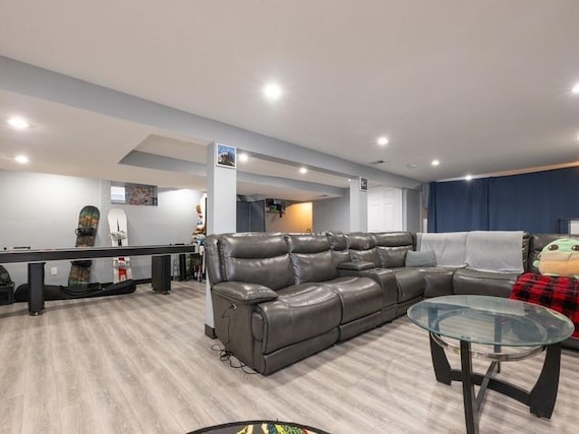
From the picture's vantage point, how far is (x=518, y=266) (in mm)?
3467

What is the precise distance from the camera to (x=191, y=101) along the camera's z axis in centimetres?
261

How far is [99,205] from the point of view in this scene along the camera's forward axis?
565 cm

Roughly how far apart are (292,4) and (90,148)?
3.04m

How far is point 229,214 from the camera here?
3.10m

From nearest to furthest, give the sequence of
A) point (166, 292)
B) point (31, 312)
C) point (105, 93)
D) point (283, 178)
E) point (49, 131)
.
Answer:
point (105, 93)
point (49, 131)
point (31, 312)
point (166, 292)
point (283, 178)

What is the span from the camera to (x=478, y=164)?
4.92 meters

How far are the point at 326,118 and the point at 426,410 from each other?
8.60 feet

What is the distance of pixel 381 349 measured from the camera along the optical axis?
2424mm

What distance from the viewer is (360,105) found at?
268 centimetres

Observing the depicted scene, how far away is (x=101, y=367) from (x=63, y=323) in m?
1.56

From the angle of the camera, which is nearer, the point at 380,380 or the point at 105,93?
the point at 380,380

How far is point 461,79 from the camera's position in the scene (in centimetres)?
218

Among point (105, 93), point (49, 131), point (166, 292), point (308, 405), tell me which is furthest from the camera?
point (166, 292)

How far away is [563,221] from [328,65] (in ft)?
18.3

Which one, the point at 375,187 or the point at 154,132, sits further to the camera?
the point at 375,187

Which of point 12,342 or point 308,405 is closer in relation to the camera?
point 308,405

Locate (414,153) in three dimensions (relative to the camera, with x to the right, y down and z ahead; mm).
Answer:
(1982, -996, 4364)

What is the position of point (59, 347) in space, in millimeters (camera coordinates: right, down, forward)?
(-2060, 1171, 2642)

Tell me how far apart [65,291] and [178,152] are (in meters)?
2.71

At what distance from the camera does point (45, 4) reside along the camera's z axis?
4.98 ft

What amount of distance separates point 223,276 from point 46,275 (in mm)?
4567

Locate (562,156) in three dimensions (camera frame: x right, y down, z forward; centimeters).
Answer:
(435, -97, 429)
